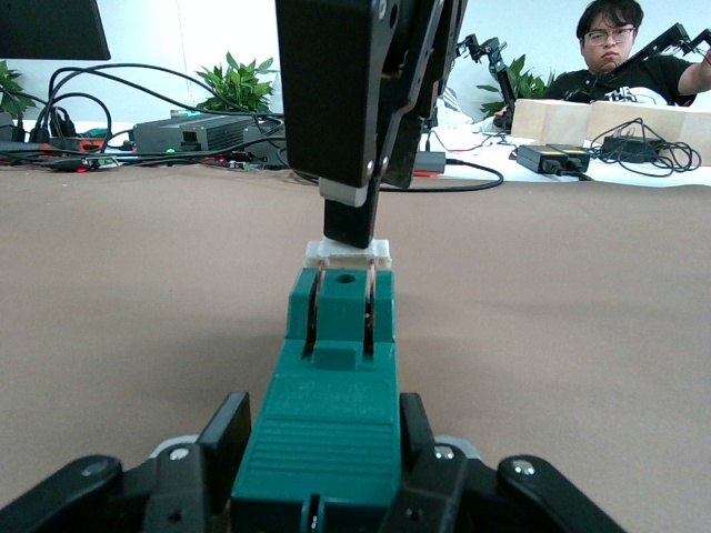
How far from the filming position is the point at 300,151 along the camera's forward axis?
0.508 ft

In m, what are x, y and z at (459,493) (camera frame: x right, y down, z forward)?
(0.023, 0.050, 0.097)

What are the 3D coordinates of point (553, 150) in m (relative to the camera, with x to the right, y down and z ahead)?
(0.324, -0.201, 0.711)

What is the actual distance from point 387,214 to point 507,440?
0.958 feet

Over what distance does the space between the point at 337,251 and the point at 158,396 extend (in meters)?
0.098

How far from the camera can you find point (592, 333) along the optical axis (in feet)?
0.760

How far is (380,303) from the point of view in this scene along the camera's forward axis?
0.164m

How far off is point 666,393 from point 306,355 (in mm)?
159

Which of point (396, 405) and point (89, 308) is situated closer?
point (396, 405)

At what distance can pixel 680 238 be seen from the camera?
1.241 feet

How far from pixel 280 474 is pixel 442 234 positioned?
29.4cm

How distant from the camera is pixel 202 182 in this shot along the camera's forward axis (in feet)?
1.754

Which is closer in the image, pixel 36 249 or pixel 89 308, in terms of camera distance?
pixel 89 308

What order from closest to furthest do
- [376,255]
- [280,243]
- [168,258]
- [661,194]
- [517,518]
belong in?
1. [517,518]
2. [376,255]
3. [168,258]
4. [280,243]
5. [661,194]

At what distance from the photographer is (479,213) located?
1.431 ft

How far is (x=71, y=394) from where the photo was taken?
0.590ft

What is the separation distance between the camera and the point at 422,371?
0.199 metres

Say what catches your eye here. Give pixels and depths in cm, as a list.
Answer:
- load switch (333,400): 13.5 cm
